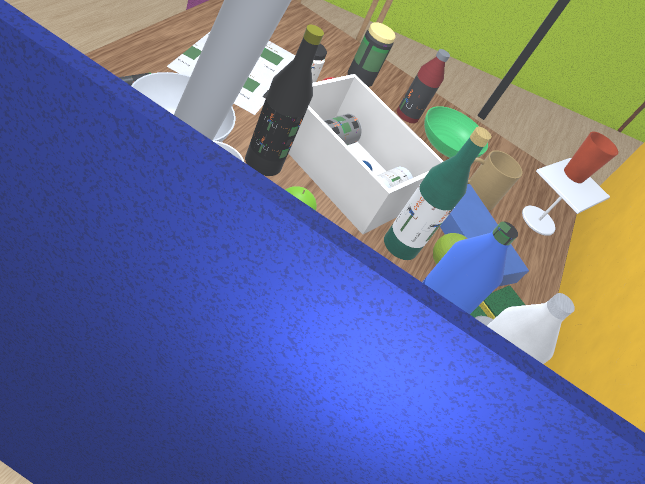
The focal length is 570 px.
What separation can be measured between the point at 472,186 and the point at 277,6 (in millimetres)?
863

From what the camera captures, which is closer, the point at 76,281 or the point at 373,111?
the point at 76,281

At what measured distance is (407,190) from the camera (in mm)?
1092

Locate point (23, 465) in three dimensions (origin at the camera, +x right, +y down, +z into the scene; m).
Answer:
(-0.636, 0.476, 1.219)

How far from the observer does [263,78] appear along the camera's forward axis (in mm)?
1325

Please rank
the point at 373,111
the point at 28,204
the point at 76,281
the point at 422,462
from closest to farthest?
the point at 422,462 < the point at 28,204 < the point at 76,281 < the point at 373,111

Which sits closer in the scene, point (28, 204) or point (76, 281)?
point (28, 204)

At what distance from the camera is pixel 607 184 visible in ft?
4.863

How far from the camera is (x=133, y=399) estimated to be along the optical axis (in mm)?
778

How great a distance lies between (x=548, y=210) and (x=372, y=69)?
552 mm

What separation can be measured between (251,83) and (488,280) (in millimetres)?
764

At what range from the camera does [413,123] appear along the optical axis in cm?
144.3

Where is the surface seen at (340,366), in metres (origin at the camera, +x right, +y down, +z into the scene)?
(0.017, 0.117, 0.530)

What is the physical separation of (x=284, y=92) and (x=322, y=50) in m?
0.349

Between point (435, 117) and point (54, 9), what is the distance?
1.746 metres

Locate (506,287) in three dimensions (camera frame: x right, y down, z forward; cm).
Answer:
(37.4, 9.2, 113.3)

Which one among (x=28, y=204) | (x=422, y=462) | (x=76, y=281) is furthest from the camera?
(x=76, y=281)

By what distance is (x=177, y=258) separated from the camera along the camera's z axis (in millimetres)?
547

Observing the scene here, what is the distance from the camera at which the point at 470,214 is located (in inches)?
47.60

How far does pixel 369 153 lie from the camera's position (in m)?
1.286

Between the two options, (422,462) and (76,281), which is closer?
(422,462)

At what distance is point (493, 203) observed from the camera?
4.275 ft

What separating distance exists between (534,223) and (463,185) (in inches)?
17.95
